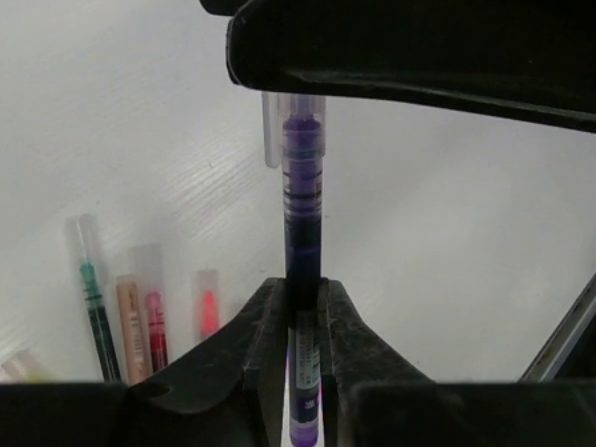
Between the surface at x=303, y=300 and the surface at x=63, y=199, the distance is twenty-three centimetres.
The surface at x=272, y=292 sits thirteen centimetres from the camera.
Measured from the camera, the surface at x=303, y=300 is fourteen centimetres away.
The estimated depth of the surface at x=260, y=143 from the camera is thirty-seven centimetres.
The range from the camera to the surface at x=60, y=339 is thirty centimetres.
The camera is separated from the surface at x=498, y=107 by ten centimetres.
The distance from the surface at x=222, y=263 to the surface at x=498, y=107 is twenty-seven centimetres.
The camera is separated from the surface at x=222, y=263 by thirty-five centimetres.
